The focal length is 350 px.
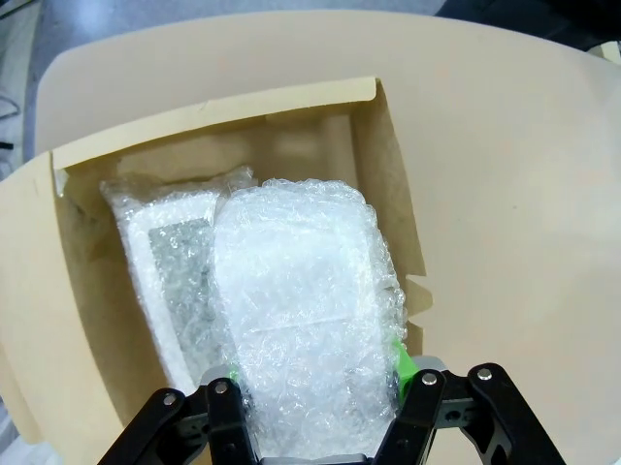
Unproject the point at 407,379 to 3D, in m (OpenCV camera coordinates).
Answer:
(0.032, 0.047, 0.109)

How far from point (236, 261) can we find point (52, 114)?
255 mm

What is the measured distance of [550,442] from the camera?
67 mm

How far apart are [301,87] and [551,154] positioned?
0.241 metres

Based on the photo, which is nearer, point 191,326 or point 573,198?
point 191,326

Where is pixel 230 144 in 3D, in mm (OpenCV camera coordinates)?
(-59, -67, 240)

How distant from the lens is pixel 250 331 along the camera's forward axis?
109 millimetres

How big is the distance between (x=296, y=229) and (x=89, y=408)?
19.6 centimetres

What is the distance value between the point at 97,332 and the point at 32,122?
55.21 inches

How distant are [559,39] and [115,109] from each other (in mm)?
596

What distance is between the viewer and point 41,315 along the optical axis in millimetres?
177

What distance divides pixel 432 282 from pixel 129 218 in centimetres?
22.1

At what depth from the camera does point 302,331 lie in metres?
0.109

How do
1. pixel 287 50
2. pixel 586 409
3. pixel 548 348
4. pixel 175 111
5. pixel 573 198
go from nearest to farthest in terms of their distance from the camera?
1. pixel 175 111
2. pixel 287 50
3. pixel 573 198
4. pixel 548 348
5. pixel 586 409

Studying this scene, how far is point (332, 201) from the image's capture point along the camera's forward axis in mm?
122

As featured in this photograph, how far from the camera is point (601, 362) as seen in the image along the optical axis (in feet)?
0.976

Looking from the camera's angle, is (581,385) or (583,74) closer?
(583,74)

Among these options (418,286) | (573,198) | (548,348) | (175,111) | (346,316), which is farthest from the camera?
(548,348)

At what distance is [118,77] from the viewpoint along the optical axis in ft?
0.751

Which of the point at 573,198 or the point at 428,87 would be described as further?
the point at 573,198

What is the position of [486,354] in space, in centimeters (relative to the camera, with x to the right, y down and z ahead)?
(15.6, 10.4, 27.9)

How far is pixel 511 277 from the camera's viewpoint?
27.1 cm

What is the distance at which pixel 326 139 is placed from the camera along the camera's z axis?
245 millimetres
